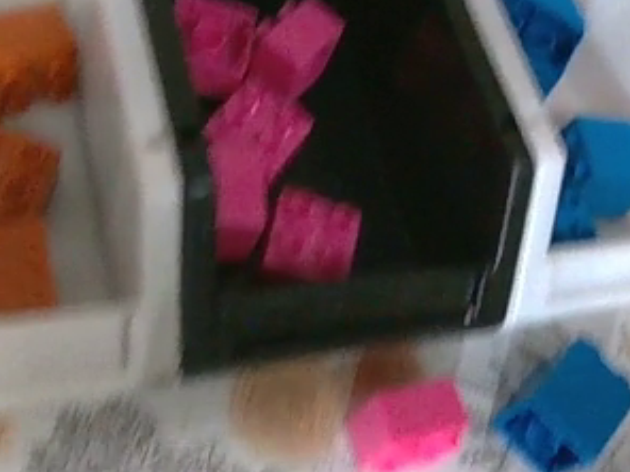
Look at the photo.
Operator: If you extend the line from the magenta brick seen at (413, 424) through the pink brick seen at (313, 232) beyond the pink brick seen at (313, 232), does it keep heading right or left horizontally?
Robot: Left
Operator: Scanning the photo bottom row first and moving up, which gets encountered earlier, the pink brick seen at (313, 232) or the magenta brick seen at (413, 424)?
Robot: The magenta brick
Operator: Moving a pointer leftward across the image, is the pink brick seen at (313, 232) reached after the magenta brick seen at (413, 424)?
Robot: Yes
